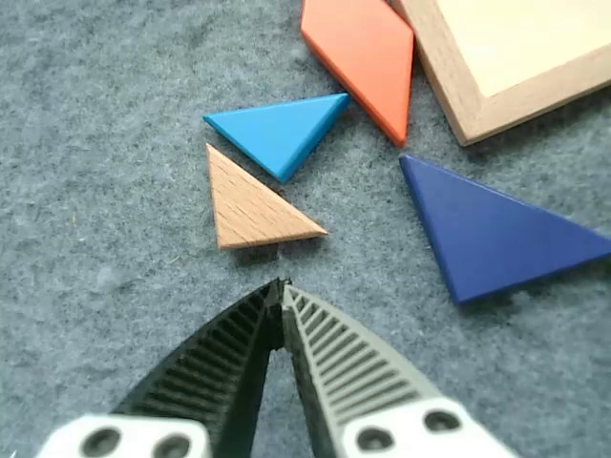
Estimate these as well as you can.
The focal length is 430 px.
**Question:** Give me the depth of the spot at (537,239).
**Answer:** roughly 12.0 cm

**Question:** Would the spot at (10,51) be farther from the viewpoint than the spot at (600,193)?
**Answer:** yes

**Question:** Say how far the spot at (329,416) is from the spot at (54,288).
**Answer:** roughly 12.0 cm

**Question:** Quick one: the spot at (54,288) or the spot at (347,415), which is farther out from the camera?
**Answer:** the spot at (54,288)

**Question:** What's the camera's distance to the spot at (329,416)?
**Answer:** roughly 7.6 cm

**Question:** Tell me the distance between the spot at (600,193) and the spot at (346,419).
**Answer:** roughly 10.5 cm

